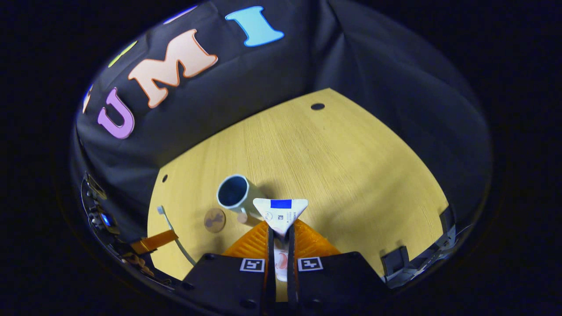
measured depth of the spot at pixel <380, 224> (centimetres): 14.5
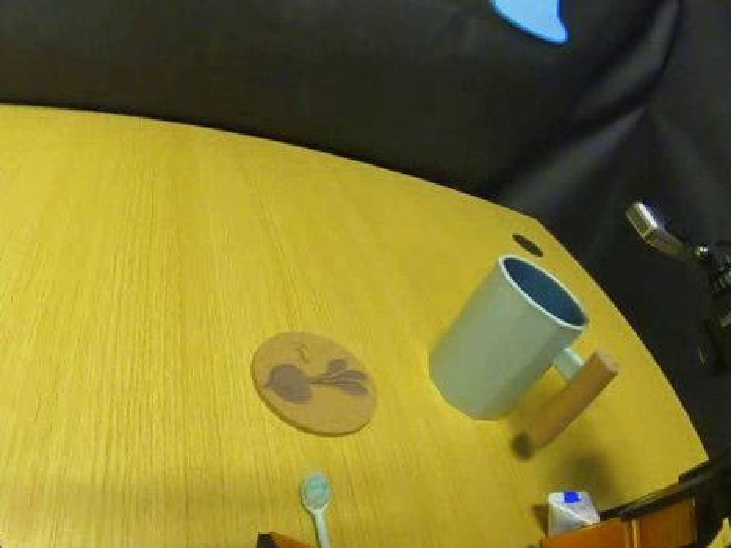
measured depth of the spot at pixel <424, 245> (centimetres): 55.3
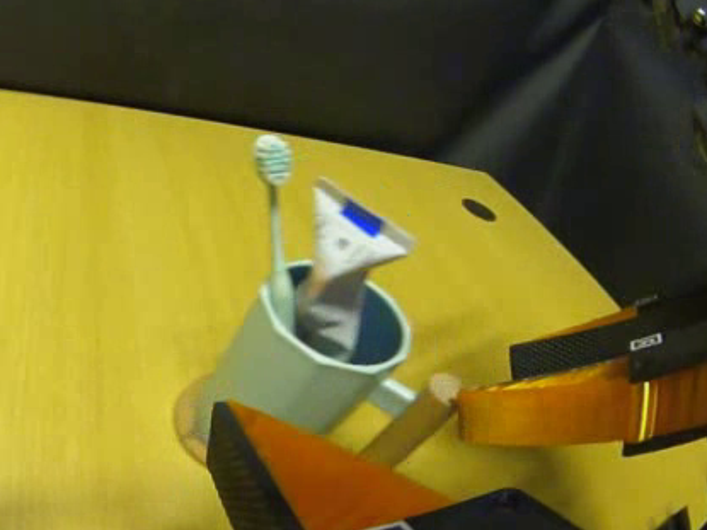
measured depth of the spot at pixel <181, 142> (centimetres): 53.3
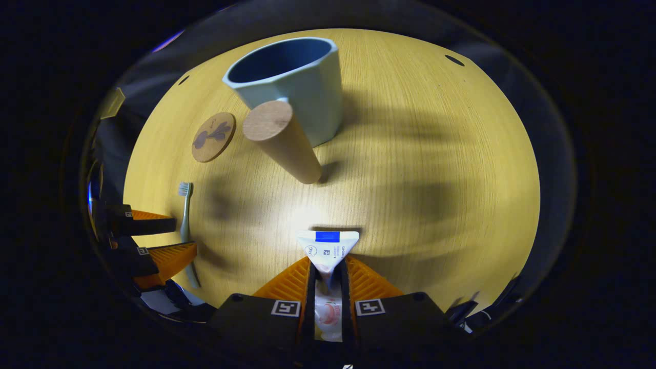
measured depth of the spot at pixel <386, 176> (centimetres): 12.9
